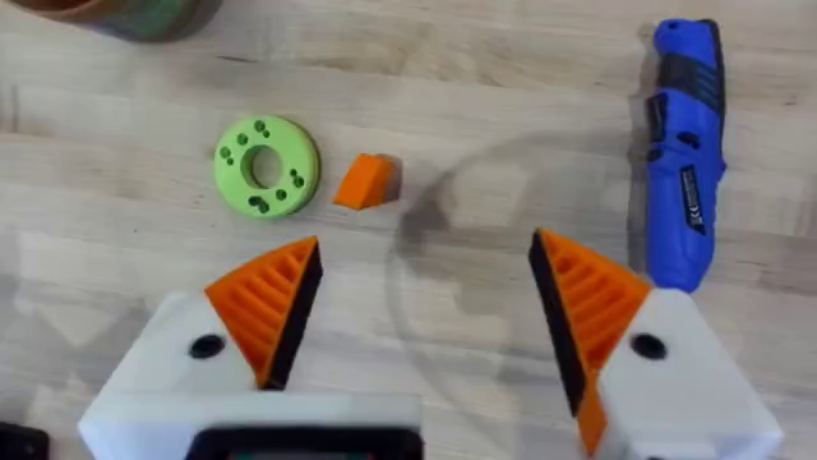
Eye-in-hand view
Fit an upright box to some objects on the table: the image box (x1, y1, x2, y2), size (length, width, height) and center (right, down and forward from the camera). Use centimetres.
- orange plastic block: [333, 153, 394, 211], [3.9, 2.5, 9.2], [-3.0, -3.8, 36.3] cm
- blue cordless screwdriver: [646, 19, 726, 293], [19.8, 5.1, 4.4], [20.9, -5.6, 35.6] cm
- green plastic ring: [214, 116, 319, 218], [9.0, 8.4, 2.1], [-12.1, -5.5, 40.9] cm

